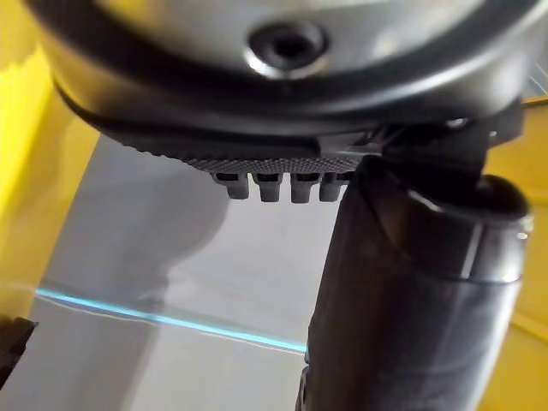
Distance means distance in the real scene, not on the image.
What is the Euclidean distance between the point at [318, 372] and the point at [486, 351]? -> 3.9 centimetres
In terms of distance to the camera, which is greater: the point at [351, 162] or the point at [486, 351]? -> the point at [351, 162]
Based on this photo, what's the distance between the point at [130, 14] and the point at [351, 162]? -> 5.6 centimetres
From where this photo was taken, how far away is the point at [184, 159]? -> 7.3 centimetres
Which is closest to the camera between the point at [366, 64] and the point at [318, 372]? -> the point at [366, 64]
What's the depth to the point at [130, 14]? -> 4.0 centimetres
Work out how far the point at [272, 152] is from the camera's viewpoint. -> 6.3 centimetres
